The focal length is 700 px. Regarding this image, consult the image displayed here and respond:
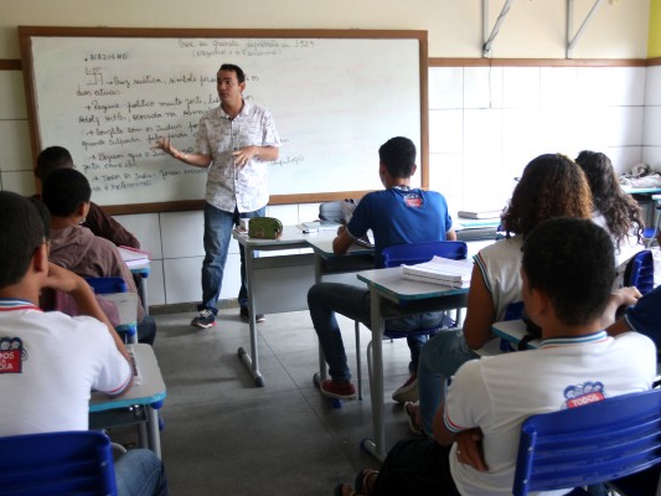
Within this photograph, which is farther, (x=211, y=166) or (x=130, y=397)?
(x=211, y=166)

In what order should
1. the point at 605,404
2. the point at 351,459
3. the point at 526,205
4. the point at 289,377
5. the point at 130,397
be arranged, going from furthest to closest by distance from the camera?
the point at 289,377 > the point at 351,459 > the point at 526,205 > the point at 130,397 > the point at 605,404

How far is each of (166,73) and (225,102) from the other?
48 centimetres

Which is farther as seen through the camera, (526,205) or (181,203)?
(181,203)

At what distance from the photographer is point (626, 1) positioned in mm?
5647

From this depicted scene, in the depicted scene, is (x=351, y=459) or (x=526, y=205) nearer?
(x=526, y=205)

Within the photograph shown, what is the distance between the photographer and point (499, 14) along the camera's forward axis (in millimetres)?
5245

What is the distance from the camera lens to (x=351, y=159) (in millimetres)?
5166

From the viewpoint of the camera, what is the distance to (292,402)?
3.42 meters

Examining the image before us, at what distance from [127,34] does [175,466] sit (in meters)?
2.92

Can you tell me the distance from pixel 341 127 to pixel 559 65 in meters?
1.89

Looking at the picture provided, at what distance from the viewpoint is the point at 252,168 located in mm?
4729

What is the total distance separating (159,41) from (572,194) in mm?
3316

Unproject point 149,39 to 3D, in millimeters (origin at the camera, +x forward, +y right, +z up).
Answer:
(4601, -1173, 1355)

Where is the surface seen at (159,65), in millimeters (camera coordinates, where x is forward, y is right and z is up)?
(4646, -1120, 1198)

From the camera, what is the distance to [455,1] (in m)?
5.19

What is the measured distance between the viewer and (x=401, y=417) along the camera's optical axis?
10.4ft

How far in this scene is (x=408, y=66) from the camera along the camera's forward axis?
5137 millimetres

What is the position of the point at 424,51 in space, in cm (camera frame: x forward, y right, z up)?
(514, 69, 144)

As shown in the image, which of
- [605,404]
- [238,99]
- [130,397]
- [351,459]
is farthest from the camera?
[238,99]

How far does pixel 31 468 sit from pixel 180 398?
2.27 metres

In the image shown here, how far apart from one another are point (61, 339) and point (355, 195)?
3.97 meters

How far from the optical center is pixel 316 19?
492cm
